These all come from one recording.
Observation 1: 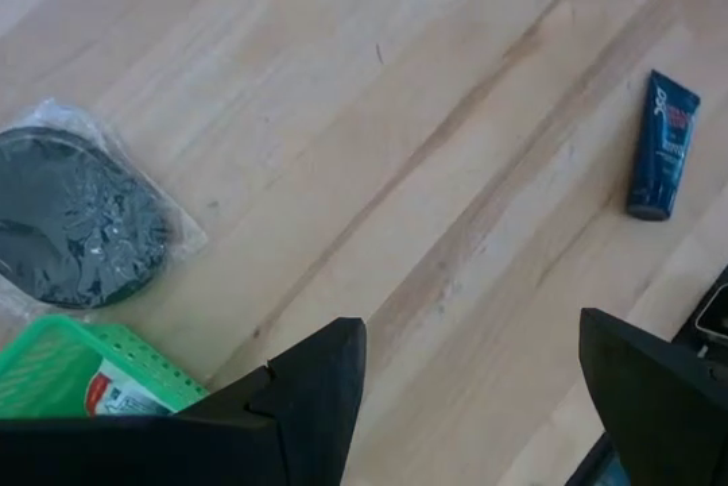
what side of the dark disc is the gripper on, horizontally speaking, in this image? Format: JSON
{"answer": "right"}
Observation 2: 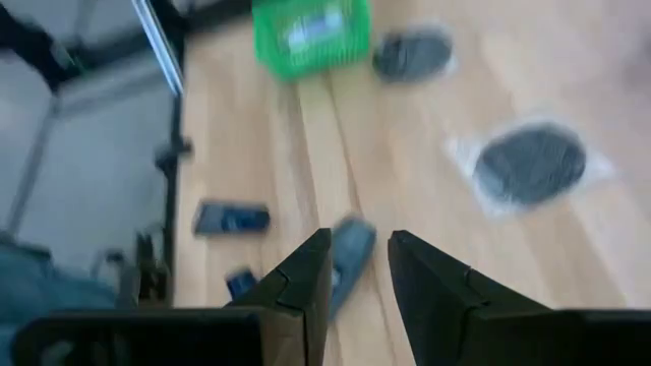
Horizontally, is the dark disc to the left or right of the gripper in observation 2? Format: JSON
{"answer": "right"}
